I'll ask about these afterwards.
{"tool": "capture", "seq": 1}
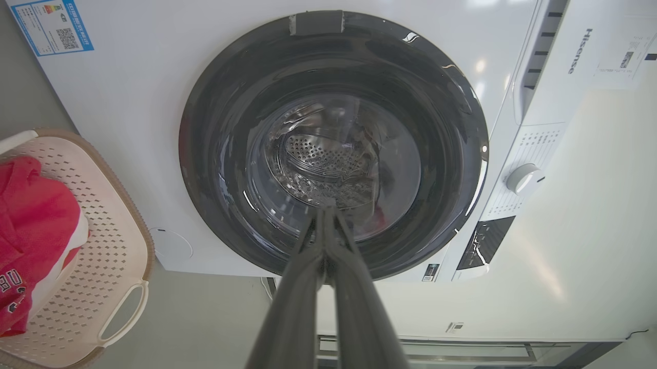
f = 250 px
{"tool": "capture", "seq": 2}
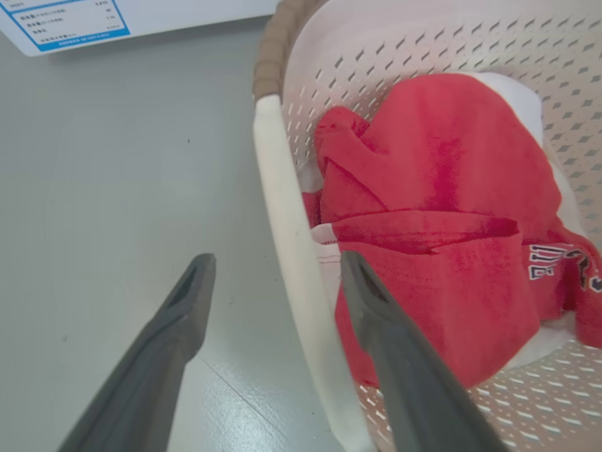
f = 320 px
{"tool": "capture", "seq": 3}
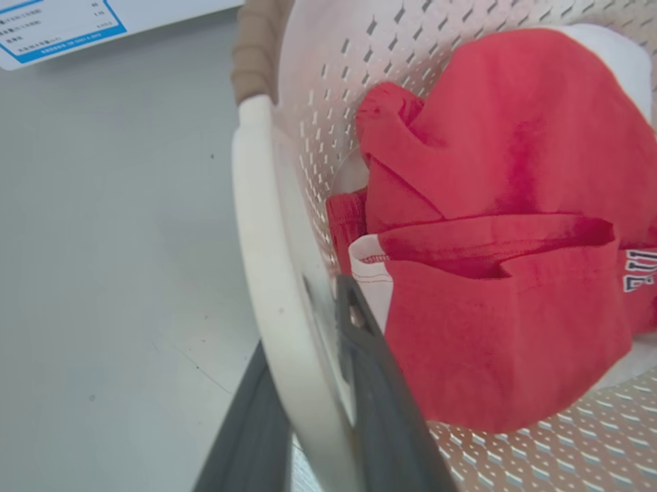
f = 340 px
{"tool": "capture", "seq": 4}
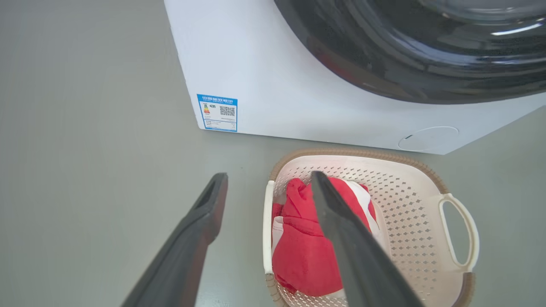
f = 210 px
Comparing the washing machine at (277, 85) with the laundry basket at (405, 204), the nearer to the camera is the washing machine.
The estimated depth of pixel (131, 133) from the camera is 47.0 centimetres.
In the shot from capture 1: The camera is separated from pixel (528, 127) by 40.9 centimetres.
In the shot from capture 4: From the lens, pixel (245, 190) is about 45.2 centimetres away.
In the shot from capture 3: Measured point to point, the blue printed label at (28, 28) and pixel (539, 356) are 33.5 centimetres apart.
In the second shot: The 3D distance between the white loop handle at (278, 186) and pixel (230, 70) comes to 22.4 centimetres.
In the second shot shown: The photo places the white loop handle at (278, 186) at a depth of 9.9 centimetres.
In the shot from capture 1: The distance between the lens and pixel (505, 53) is 33.7 centimetres.
